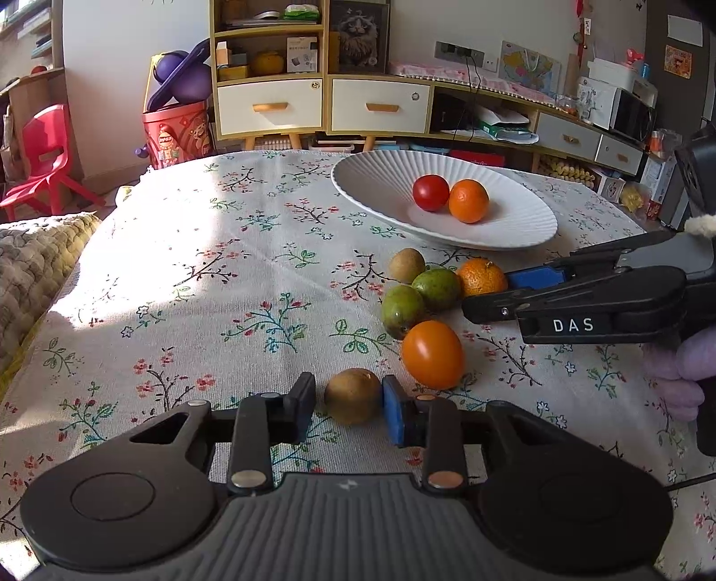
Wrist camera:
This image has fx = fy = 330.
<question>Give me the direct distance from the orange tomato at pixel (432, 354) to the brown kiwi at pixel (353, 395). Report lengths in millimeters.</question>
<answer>46</answer>
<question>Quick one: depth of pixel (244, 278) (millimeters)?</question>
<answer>227</answer>
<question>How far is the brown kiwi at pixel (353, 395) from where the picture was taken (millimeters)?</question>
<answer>138</answer>
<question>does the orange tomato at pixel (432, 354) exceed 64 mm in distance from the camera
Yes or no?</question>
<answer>yes</answer>
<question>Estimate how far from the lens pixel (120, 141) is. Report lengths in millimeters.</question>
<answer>1108</answer>
